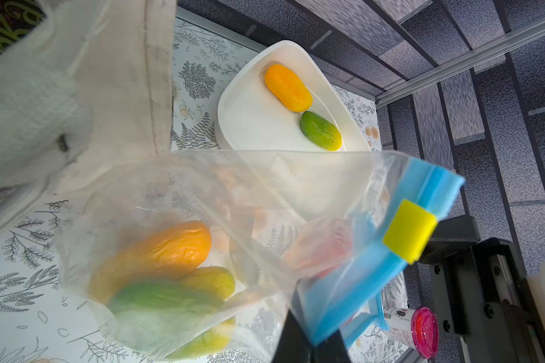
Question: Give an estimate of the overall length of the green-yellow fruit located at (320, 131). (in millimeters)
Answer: It comes to about 120 mm.

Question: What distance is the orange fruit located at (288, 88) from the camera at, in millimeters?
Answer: It's 480 mm away.

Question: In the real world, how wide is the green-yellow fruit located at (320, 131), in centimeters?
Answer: Roughly 5.9 cm.

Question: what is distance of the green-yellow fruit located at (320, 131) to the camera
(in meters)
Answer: Depth: 0.527 m.

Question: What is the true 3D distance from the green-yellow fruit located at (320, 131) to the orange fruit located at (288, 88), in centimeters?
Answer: Straight line: 11.5 cm.

